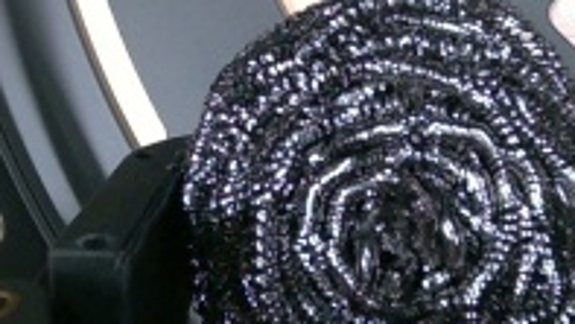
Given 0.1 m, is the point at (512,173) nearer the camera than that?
yes
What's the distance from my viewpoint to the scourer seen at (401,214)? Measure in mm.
66 mm
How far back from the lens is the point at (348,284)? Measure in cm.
6.7 cm
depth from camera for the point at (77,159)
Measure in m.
0.135 m
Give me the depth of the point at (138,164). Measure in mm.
86 mm
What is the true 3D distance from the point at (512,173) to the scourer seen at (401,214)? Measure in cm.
1.2 cm
